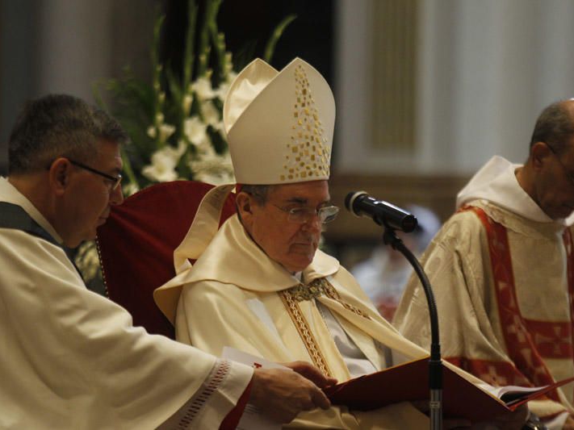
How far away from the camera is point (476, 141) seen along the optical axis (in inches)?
671

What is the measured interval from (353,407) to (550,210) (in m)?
2.12

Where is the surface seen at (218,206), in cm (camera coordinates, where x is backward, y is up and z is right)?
(-762, 3, -24)

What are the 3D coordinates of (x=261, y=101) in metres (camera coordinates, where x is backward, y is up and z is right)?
(-7.25, 0.38, -0.08)

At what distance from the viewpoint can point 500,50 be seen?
669 inches

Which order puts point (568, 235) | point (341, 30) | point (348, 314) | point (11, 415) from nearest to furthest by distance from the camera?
1. point (11, 415)
2. point (348, 314)
3. point (568, 235)
4. point (341, 30)

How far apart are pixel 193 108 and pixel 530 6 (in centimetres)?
706

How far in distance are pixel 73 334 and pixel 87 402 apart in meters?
0.20

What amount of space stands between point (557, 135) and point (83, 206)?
2463 millimetres

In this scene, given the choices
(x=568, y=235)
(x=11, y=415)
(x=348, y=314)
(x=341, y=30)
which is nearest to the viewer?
(x=11, y=415)

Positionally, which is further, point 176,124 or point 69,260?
point 176,124

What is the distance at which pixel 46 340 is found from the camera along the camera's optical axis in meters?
6.05

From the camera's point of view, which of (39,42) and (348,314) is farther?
(39,42)

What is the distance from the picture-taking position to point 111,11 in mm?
19294

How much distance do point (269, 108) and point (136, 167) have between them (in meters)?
3.02

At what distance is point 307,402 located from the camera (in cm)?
626

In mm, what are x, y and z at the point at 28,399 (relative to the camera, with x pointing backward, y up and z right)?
(-6018, -511, -713)

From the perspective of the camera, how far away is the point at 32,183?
253 inches

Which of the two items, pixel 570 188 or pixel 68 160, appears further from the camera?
pixel 570 188

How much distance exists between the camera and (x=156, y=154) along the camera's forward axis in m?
9.74

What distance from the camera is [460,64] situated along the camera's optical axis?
1719cm

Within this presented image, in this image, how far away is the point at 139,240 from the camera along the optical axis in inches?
296

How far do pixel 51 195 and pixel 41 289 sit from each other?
452 millimetres
